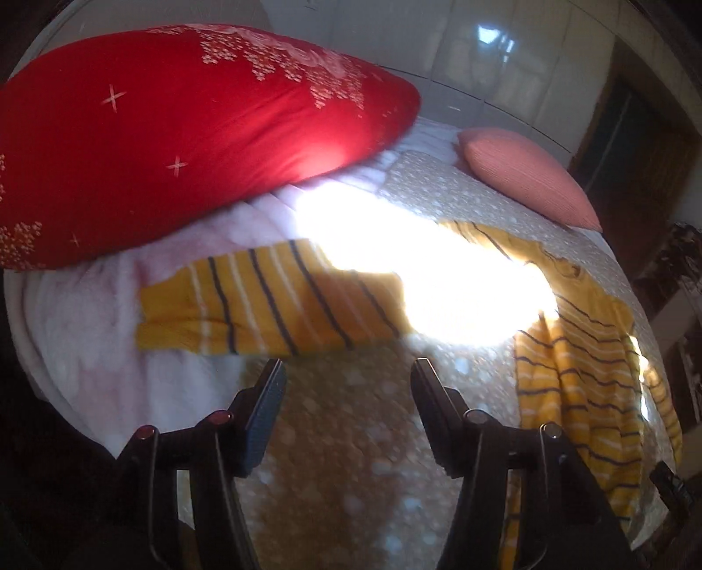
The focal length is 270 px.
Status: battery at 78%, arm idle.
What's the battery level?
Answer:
78%
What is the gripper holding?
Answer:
Nothing, it's empty.
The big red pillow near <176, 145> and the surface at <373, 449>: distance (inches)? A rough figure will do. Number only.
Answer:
11
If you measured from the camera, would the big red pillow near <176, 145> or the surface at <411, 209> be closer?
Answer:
big red pillow near <176, 145>
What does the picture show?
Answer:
A robot gripper faces a bed with a yellow striped sweater, a large red floral pillow or bundle and a pink pillow on it, partly lit by bright sunlight.
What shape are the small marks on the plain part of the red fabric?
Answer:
They are shaped like small crosses.
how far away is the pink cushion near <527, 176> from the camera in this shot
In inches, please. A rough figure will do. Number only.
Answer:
19
